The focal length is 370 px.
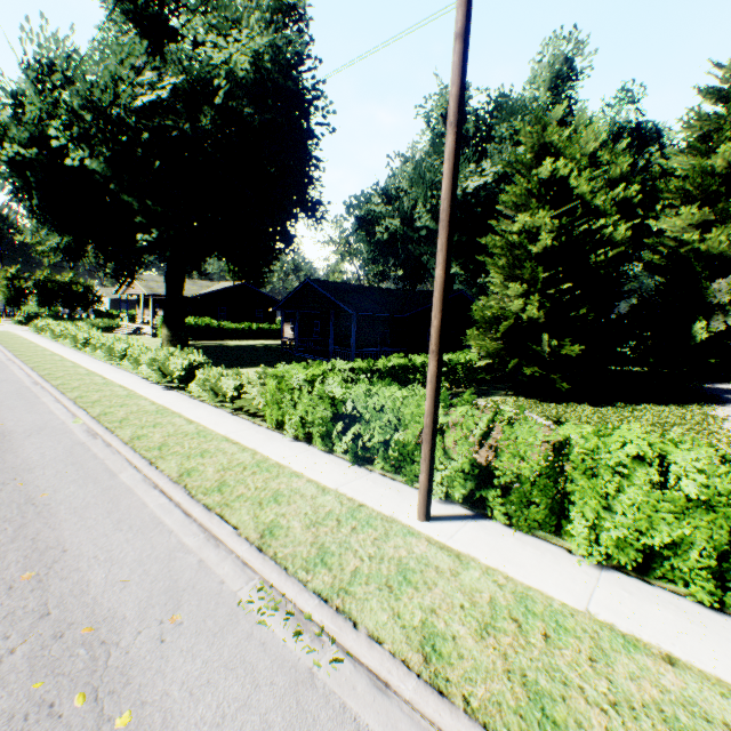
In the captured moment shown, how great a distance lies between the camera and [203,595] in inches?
164

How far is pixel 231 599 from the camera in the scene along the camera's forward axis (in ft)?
13.6

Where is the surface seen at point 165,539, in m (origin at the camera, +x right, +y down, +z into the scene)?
(-2.81, 2.44, 5.12)

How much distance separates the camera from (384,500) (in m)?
6.34

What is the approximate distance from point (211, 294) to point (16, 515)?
39799 mm

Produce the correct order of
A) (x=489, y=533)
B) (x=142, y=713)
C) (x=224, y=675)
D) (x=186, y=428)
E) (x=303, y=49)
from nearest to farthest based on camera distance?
(x=142, y=713)
(x=224, y=675)
(x=489, y=533)
(x=186, y=428)
(x=303, y=49)

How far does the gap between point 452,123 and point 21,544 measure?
8.09 metres

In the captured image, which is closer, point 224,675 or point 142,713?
point 142,713

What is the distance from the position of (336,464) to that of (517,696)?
511cm

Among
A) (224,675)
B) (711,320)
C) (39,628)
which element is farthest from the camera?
(711,320)

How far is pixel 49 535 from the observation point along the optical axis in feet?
16.6

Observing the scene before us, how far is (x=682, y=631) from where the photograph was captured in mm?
3898

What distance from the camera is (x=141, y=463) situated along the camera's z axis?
23.9 feet

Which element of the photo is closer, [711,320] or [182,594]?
[182,594]

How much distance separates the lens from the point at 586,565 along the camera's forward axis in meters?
4.89

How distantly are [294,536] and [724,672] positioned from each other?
4.75 metres

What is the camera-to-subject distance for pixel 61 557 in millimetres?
4629

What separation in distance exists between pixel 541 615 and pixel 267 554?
330 cm

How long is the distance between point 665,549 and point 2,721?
6587mm

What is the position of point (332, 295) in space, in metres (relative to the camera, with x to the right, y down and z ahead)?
(-2.16, -4.66, 24.27)

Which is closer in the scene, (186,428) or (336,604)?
(336,604)

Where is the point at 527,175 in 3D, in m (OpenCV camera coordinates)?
(6.92, -8.14, 15.64)

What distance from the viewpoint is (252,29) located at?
16.1m
